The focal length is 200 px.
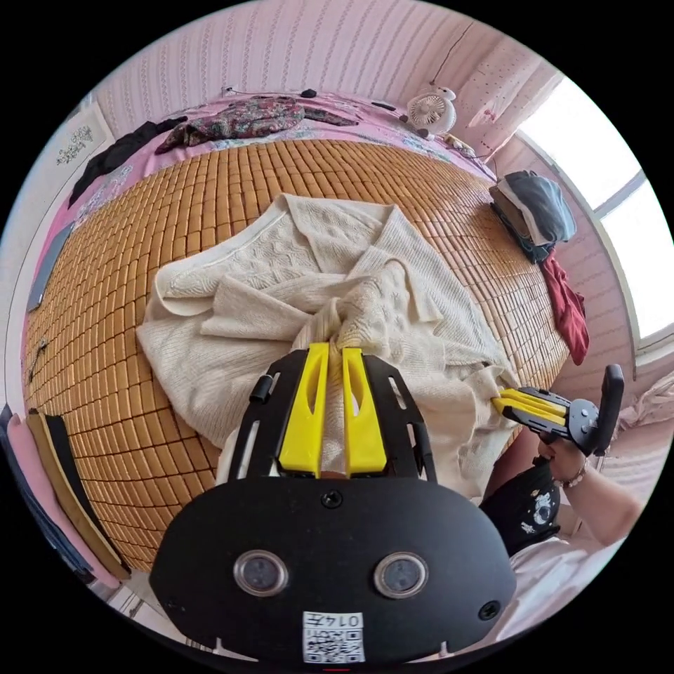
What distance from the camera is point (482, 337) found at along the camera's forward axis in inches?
9.30

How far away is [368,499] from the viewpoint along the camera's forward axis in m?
0.045

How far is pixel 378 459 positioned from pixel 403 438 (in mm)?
13

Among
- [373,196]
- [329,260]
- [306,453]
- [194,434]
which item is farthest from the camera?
[373,196]

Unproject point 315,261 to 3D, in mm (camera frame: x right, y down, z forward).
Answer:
(-26, -91, 210)

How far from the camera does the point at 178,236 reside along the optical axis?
0.196 meters

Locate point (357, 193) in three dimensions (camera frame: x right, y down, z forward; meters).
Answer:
(0.032, -0.253, 0.277)

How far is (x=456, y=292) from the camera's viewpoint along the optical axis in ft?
0.790

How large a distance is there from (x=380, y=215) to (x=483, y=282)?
0.705 feet

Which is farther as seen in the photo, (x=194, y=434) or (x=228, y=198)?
(x=228, y=198)

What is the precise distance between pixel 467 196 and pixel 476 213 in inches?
2.77

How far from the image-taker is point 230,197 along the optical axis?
22.7 centimetres

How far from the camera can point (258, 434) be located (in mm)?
67

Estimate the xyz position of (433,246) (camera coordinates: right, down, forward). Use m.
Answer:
(0.156, -0.160, 0.281)

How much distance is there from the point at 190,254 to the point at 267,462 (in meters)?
0.263

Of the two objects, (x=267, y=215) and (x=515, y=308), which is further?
(x=515, y=308)

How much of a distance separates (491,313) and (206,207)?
1.576 feet

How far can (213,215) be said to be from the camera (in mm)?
213

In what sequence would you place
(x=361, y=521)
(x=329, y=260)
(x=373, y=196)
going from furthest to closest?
(x=373, y=196), (x=329, y=260), (x=361, y=521)

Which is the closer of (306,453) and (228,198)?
(306,453)

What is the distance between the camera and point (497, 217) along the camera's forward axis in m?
0.408

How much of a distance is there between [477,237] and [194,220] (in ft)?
1.759

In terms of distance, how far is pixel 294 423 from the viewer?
0.073 metres
